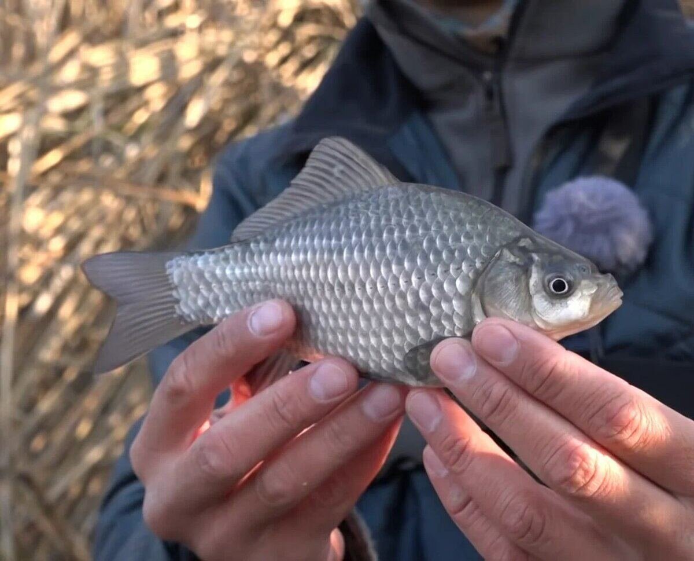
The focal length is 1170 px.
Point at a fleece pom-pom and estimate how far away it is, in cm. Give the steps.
Position in the image: (598, 223)
Edge pixels: (545, 198), (648, 246)
Span in pixels = sqrt((648 - 545)**2 + (246 - 198)**2) = 114 px
Actual span ~ 5.3 cm
Depth = focal length * actual span / span in pixels = 1170 * 5.3 / 114 = 54.4 cm
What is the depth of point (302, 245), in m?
0.437
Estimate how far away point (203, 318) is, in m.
0.459
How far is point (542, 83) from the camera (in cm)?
59.9
